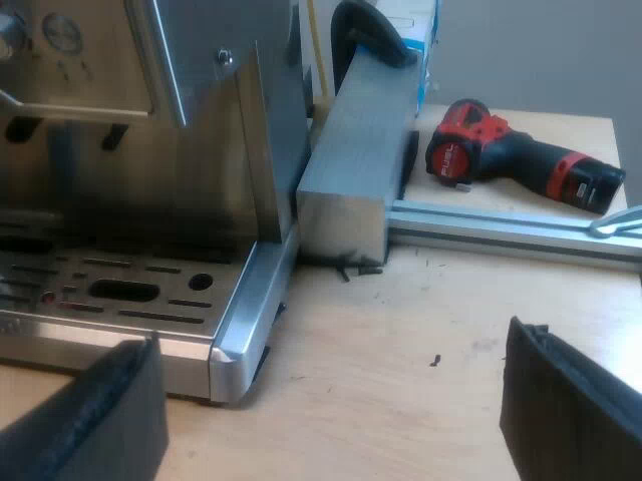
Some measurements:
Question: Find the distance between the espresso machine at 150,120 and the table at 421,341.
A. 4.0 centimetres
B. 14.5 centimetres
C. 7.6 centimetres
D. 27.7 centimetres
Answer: D.

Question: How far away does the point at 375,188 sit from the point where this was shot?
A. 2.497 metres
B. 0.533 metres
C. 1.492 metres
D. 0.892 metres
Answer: B.

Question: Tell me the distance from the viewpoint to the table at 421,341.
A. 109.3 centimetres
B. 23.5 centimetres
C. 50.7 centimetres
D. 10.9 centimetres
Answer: C.

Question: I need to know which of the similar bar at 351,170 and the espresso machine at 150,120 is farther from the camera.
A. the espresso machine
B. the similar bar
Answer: B.

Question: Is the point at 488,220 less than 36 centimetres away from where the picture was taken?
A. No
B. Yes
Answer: A.

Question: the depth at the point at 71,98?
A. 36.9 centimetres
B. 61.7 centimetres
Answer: A.

